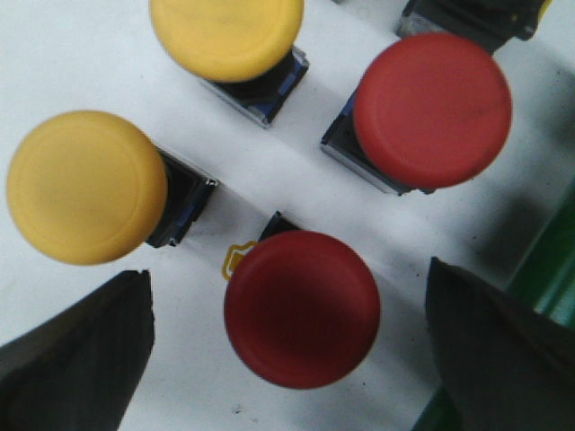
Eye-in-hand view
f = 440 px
For the log: distance between the white table near 63,63 and the red button near 301,309? 14.7 cm
Camera-to-red button near 301,309 range? 10.6 cm
I need to know if the white table near 63,63 is closer than 8.7 cm to the camera. no
Depth estimate for the spot at 358,161, please. 15.1 cm
how far is it the spot at 438,118 to the spot at 16,15 17.5 cm
Check whether the distance from the camera to the spot at 451,63 is below 4.6 cm. no
What's the as-the-crow-flies distance from the spot at 187,231 to the spot at 28,326? 8.0 cm
Measured from the camera, is the spot at 28,326 farther than the spot at 77,338? yes
